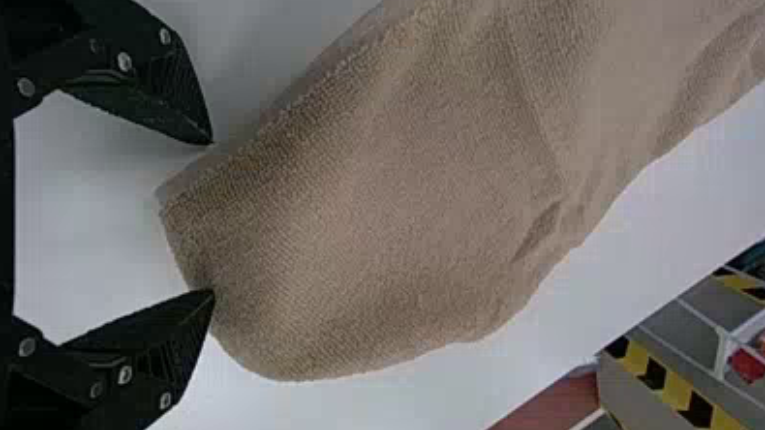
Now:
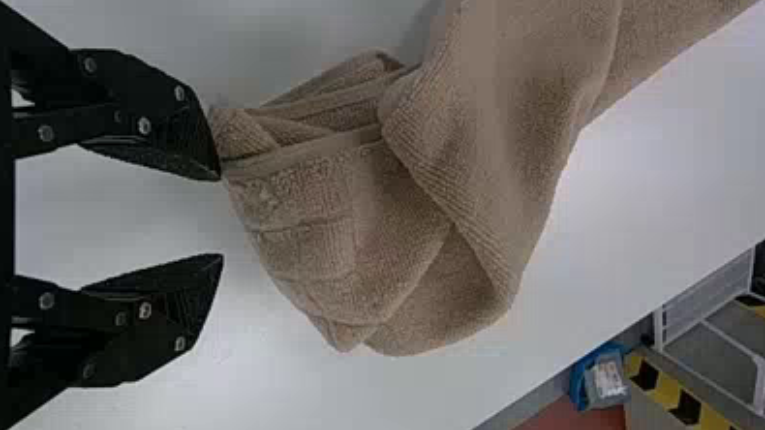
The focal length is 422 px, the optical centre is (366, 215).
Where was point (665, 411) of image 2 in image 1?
[633, 378]
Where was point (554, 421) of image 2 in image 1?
hidden
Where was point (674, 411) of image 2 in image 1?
[642, 377]
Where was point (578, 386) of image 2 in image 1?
hidden
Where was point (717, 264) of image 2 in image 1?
[680, 290]
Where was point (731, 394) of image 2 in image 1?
[695, 361]
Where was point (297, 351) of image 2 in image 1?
[248, 421]
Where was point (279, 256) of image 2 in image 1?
moved
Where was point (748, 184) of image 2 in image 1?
[713, 216]
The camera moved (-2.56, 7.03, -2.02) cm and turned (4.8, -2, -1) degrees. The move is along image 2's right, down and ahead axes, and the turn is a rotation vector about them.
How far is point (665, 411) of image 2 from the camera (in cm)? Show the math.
In image 1: (633, 378)
Lens distortion: small
With the camera's turn undone = (633, 378) rotated by (-4.8, 2, 1) degrees = (662, 430)
Shift in y = 430 − 411 = 19 px
Pixels from centre = 430 − 215 = 215 px
Depth = (focal length × move down − pixels from centre × move ahead) ÷ shift = (422 × 7.03 − 215 × (-2.02)) ÷ 19 = (2966.66 − (-434.3)) ÷ 19 = 3400.96 ÷ 19 = 179.0 cm
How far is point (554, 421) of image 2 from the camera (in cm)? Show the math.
In image 1: hidden, so can't triangulate
Depth by eye ≈ 200.9 cm
